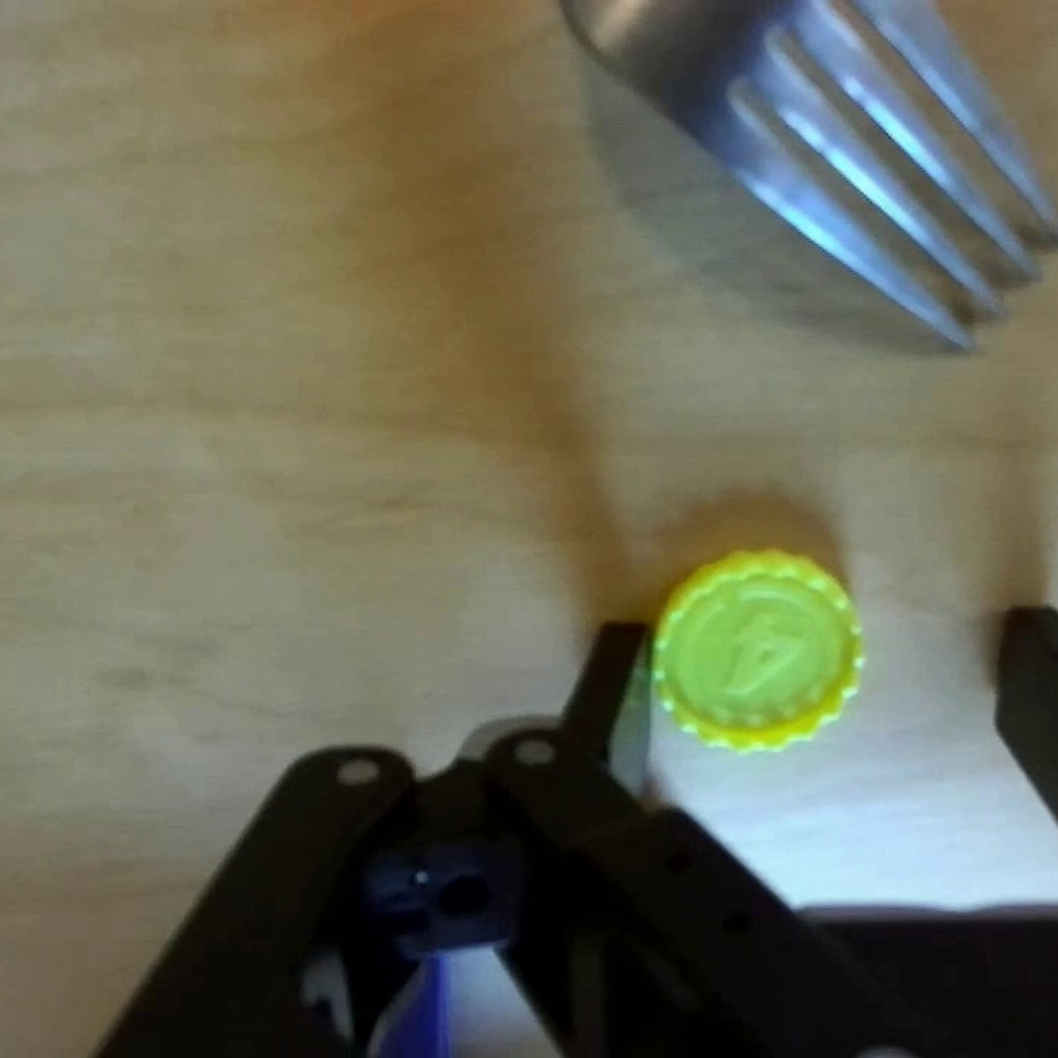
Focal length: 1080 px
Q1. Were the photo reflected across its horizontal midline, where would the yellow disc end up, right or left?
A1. Right.

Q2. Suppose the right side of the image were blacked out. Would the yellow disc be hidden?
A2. Yes.

